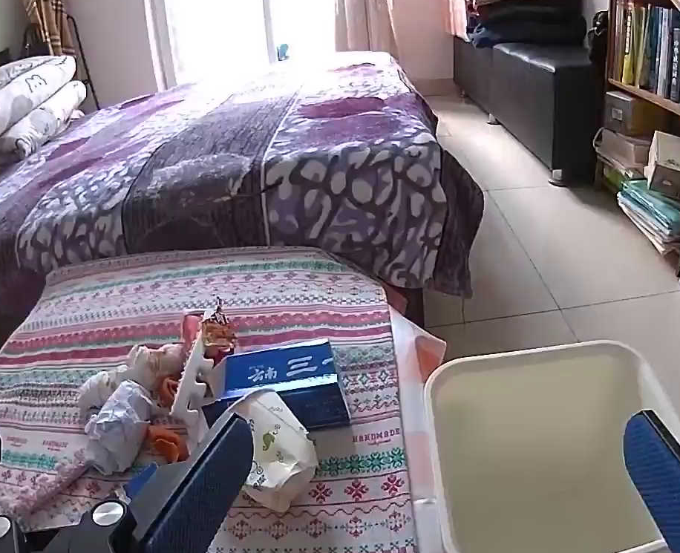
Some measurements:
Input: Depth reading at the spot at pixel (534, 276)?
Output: Looks like 925 millimeters.
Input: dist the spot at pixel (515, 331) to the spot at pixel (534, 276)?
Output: They're about 188 millimeters apart.
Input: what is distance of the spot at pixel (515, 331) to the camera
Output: Somewhere near 800 millimeters.
